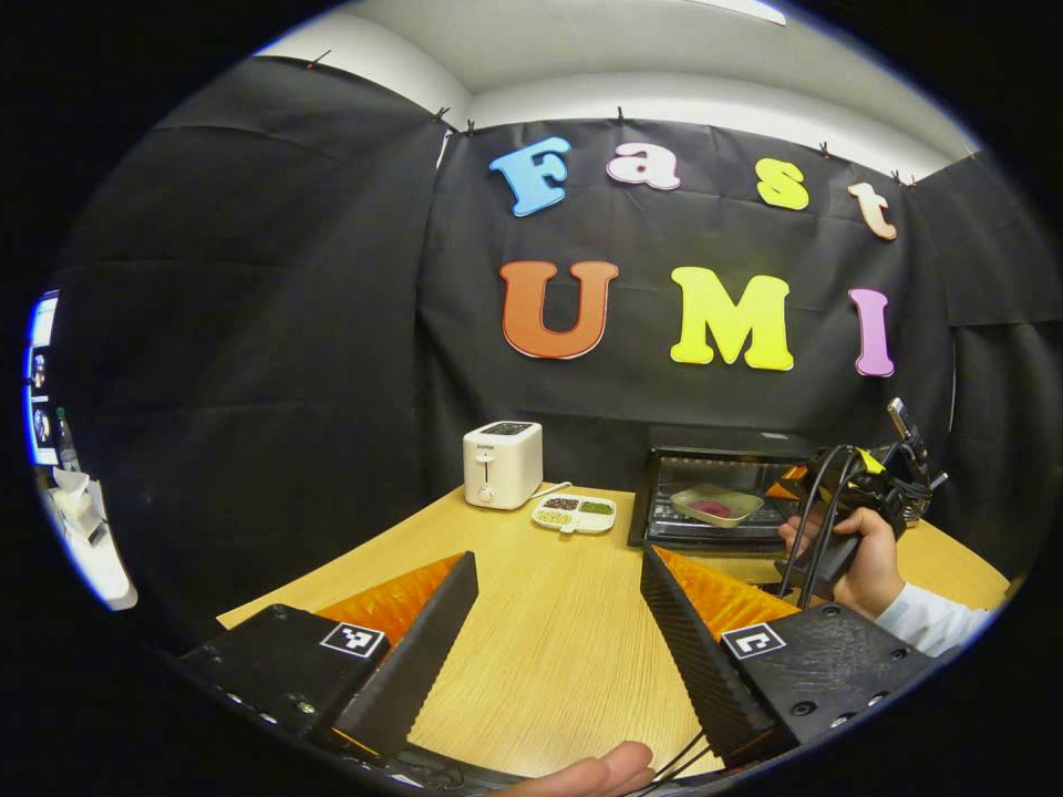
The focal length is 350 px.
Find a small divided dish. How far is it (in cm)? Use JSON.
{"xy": [567, 513], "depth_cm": 61.4}
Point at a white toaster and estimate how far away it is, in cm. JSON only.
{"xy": [498, 446], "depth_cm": 61.5}
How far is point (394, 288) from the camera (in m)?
0.761
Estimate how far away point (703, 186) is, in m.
0.796
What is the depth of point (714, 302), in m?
0.814
